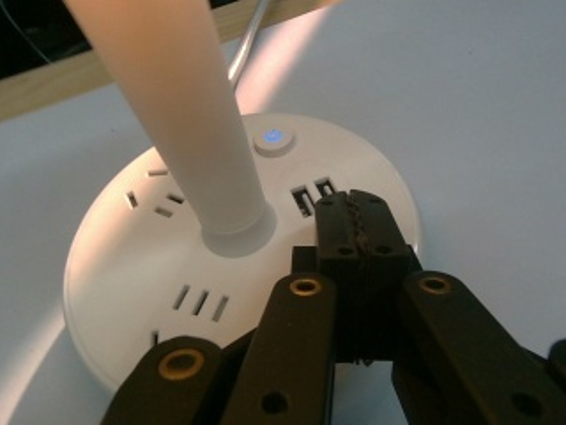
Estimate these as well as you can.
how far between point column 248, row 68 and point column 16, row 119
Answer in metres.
0.14 metres
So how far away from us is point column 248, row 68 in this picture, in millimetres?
236 millimetres
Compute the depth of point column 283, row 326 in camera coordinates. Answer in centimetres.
6 centimetres
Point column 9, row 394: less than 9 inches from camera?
Yes
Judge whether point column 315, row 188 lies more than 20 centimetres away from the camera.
No
